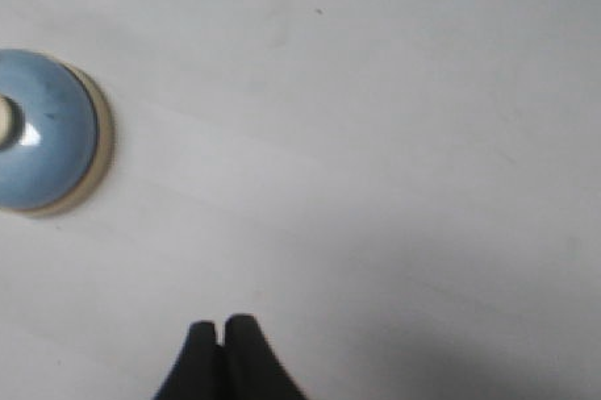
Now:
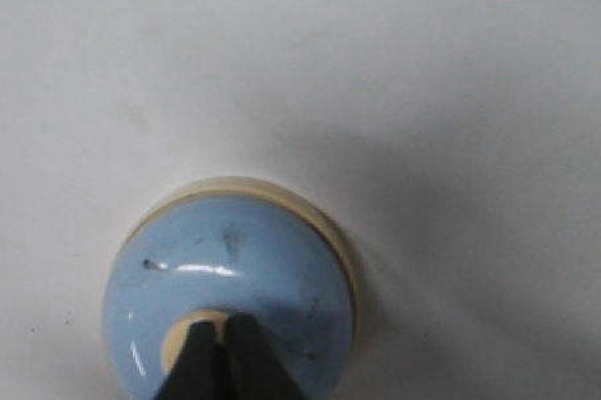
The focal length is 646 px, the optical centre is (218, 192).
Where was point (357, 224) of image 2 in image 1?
[104, 75]
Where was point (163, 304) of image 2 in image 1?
out of view
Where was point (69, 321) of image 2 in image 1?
out of view
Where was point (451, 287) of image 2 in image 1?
[168, 103]
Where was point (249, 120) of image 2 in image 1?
[27, 25]
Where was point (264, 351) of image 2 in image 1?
on the gripper
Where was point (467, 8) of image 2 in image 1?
out of view
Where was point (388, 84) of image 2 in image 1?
out of view
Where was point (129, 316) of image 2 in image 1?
out of view
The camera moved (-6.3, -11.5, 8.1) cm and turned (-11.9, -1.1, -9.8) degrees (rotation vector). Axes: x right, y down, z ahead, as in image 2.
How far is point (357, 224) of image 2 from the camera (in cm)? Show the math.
Same point in image 1: (104, 75)
Lens distortion: small
Without the rotation = (104, 75) rotated by (11.9, 1.1, 9.8) degrees = (145, -88)
Disparity in y = -88 − 224 = -312 px
Pixels from centre = -88 − 192 = -280 px
Depth = (focal length × move down − pixels from centre × move ahead) ÷ disparity = (646 × (-11.5) − (-280) × 8.1) ÷ (-312) = (-7429 − (-2268)) ÷ (-312) = -5161 ÷ (-312) = 16.5 cm
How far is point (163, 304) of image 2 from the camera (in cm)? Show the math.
Same point in image 1: out of view, so can't triangulate
Depth by eye ≈ 13.5 cm
